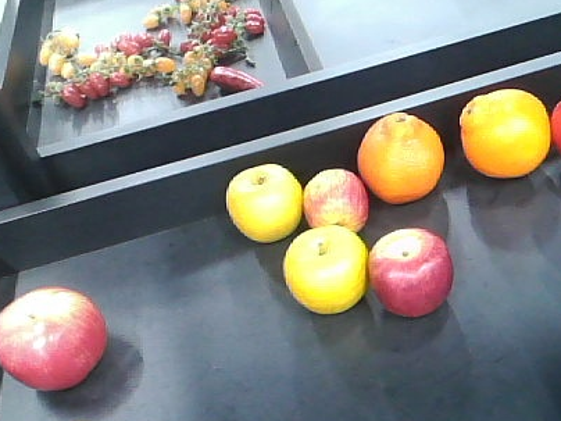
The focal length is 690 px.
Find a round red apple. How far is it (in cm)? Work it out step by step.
Pixel: (49, 335)
Opposite edges: (6, 307), (94, 366)
Size in pixels = √((94 - 6)² + (366 - 307)²) = 106 px
Real size ≈ 9.2 cm
Depth = focal length · real size / size in pixels = 690 · 9.2 / 106 = 59.9 cm
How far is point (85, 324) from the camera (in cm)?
62.0
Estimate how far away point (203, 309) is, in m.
0.697
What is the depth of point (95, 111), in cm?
100.6
